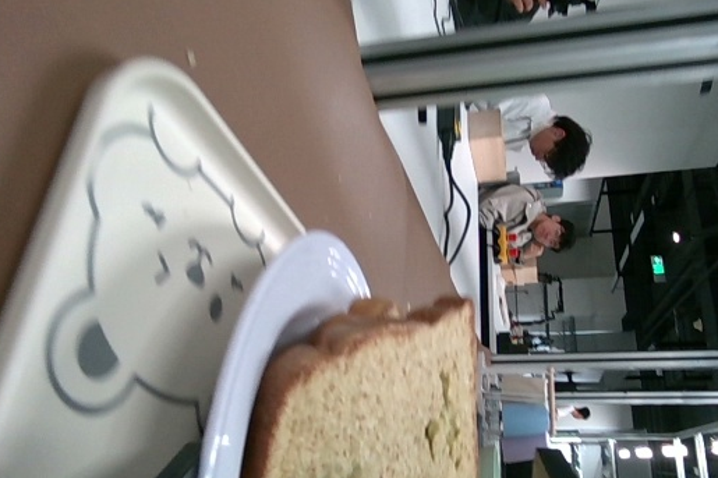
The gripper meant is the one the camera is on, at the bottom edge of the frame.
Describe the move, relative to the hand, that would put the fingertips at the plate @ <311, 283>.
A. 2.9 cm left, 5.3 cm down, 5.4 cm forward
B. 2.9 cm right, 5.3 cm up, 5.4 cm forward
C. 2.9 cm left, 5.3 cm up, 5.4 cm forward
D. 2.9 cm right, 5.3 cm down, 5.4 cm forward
C

